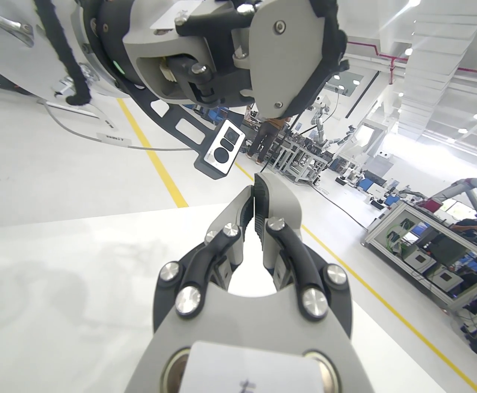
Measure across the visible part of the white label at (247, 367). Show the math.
Physical size: about 3.5 cm
Endpoints: (186, 367), (319, 367)
Size in the image = 319 - 186 = 133 px
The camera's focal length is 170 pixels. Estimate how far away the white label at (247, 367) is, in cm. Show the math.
Depth = focal length * physical size / size in the image = 170 * 3.5 / 133 = 4.5 cm
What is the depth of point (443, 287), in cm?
228.2
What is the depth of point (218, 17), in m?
0.08
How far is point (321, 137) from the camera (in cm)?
371.5
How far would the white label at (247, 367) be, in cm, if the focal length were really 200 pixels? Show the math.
Depth = focal length * physical size / size in the image = 200 * 3.5 / 133 = 5.3 cm
